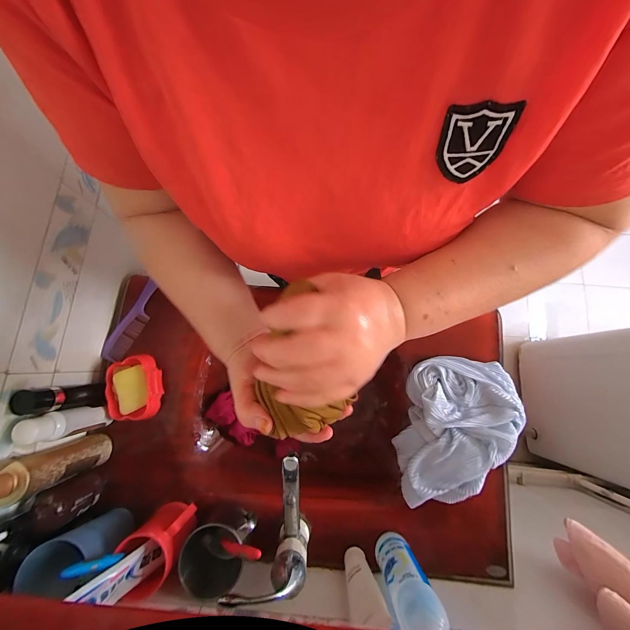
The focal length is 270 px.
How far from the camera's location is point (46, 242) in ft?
1.356

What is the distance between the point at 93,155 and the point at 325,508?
0.614 metres

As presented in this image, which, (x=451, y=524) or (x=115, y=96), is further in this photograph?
(x=451, y=524)

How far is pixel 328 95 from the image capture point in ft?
0.575

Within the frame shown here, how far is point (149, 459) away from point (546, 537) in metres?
1.162

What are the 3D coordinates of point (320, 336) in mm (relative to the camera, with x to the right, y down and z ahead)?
(4, 15, 191)

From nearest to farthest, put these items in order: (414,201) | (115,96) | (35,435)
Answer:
(115,96)
(414,201)
(35,435)

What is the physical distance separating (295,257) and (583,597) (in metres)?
0.695

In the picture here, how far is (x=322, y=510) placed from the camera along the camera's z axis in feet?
1.673

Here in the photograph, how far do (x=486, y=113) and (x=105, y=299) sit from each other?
0.646 meters

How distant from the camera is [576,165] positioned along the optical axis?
0.645 feet

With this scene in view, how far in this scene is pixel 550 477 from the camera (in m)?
0.975

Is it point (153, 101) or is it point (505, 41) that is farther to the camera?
point (153, 101)

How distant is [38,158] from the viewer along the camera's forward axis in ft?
1.289

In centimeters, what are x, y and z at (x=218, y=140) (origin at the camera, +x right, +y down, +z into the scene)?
(-6.7, -12.2, 18.9)

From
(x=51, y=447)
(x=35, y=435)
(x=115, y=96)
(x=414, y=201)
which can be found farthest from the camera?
(x=51, y=447)

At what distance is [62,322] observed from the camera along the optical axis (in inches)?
17.79

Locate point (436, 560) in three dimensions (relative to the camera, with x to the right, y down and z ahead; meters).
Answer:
(0.212, 0.429, 0.472)

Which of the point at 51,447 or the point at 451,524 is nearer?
the point at 51,447

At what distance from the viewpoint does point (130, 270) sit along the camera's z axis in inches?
23.37

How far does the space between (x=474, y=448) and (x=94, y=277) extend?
2.494ft

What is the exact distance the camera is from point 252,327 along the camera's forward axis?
12.84 inches

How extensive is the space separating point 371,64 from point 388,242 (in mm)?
127
